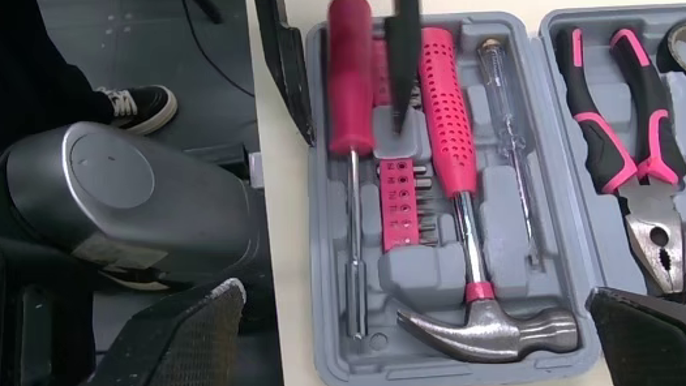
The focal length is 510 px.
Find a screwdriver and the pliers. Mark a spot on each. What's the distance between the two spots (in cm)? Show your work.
Screwdriver: pixel (348, 25), depth: about 26.0 cm
Pliers: pixel (644, 180), depth: about 24.7 cm
Gap in the image plane: about 16.7 cm
Depth gap = 26.0 - 24.7 = 1.3 cm
Total distance = sqrt(gap in the image plane^2 + depth gap^2) = sqrt(16.7^2 + 1.3^2) = 16.8 cm
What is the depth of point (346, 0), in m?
0.26
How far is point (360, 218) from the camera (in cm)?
24.1
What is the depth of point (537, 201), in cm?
24.0
